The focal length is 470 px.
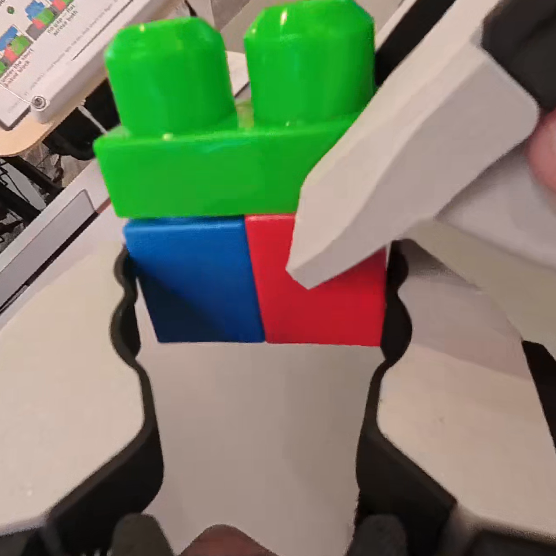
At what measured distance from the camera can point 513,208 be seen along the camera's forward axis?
79 millimetres

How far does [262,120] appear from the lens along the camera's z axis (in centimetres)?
9.4

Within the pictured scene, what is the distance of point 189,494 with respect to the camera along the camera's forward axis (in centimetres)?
25.1

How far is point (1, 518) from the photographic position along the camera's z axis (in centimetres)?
6.0

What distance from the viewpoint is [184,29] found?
0.093m

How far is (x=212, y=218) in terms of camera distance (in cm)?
10.7

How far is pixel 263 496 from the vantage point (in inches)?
8.90
